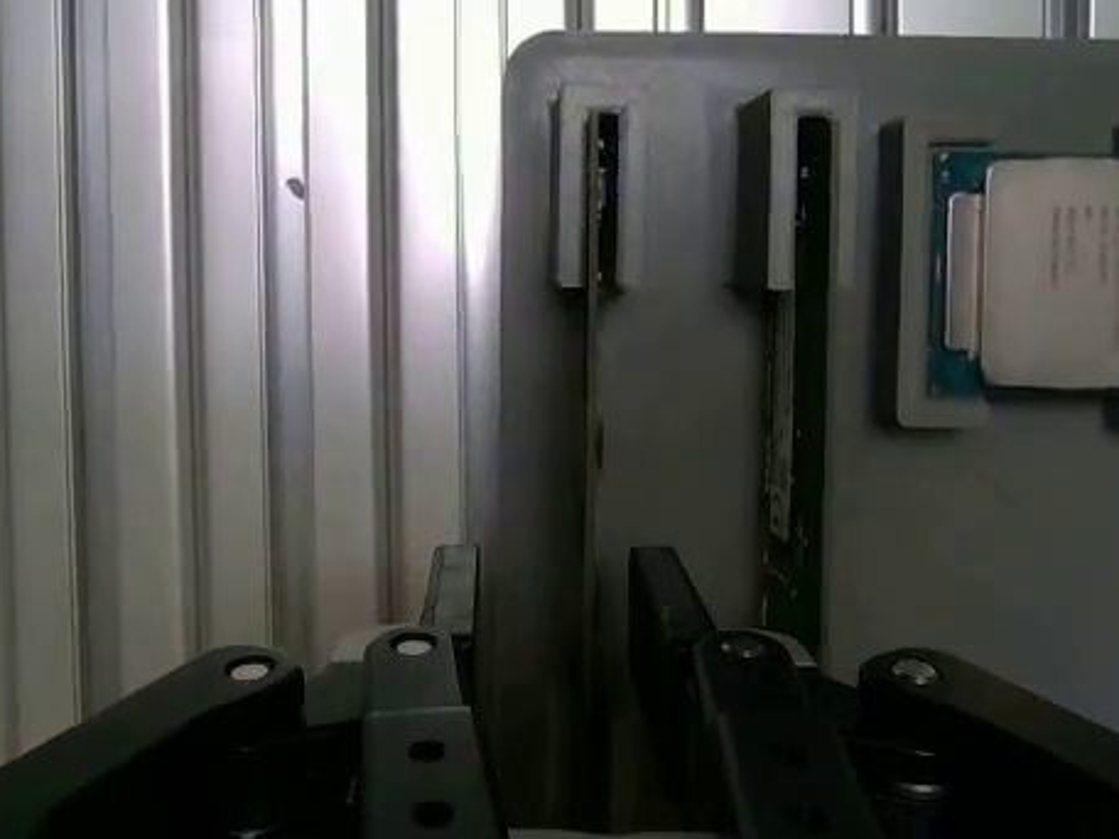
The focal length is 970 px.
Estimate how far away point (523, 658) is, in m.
0.192
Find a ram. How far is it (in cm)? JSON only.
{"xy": [796, 393], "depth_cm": 17.4}
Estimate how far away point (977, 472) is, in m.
0.190
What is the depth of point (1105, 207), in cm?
17.5
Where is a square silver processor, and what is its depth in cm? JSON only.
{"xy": [1073, 275], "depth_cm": 17.5}
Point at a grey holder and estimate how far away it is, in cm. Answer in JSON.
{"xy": [680, 415], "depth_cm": 18.9}
